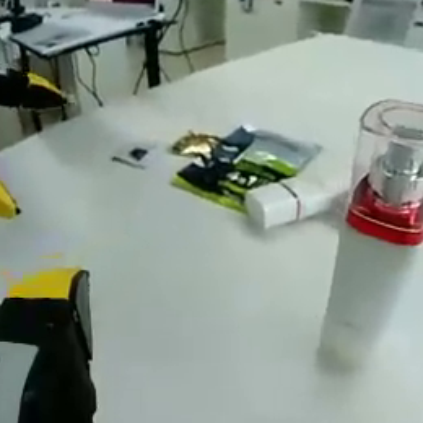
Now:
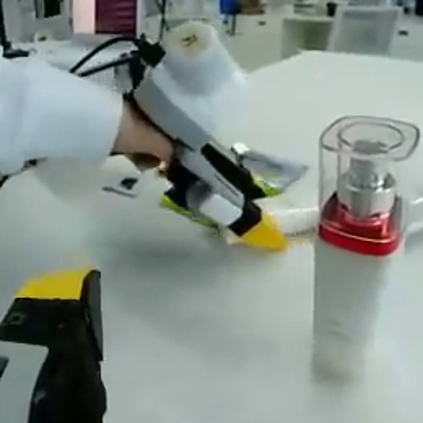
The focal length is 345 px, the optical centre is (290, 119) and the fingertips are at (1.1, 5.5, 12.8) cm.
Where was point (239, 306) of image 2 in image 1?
[247, 288]
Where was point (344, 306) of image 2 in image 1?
[364, 295]
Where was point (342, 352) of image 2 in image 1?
[350, 341]
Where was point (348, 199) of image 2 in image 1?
[380, 185]
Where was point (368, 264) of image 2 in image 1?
[394, 253]
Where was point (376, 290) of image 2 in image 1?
[399, 280]
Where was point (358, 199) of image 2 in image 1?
[390, 185]
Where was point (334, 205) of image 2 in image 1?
[364, 190]
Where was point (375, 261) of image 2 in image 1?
[401, 250]
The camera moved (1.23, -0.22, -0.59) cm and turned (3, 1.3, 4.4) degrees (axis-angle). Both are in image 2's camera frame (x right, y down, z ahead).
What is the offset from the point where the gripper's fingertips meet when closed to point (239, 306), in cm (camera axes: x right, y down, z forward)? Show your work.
In image 1: (247, 288)
Lens distortion: too large to triangulate
Estimated depth ≈ 24.2 cm
Right of the camera ≈ -4.0 cm
Down from the camera ≈ 14.8 cm
Offset = (right, down, depth) - fingertips = (-4.0, 14.8, 24.2) - (1.1, 5.5, 12.8) = (-5.1, 9.3, 11.4) cm
Between the fingers? no
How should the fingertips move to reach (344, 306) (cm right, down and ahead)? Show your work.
In image 1: (364, 295)
Lens distortion: too large to triangulate
Estimated depth ≈ 15.3 cm
Right of the camera ≈ 2.7 cm
Down from the camera ≈ 9.4 cm
Offset = (right, down, depth) - fingertips = (2.7, 9.4, 15.3) - (1.1, 5.5, 12.8) = (1.6, 3.9, 2.5) cm
Between the fingers? no
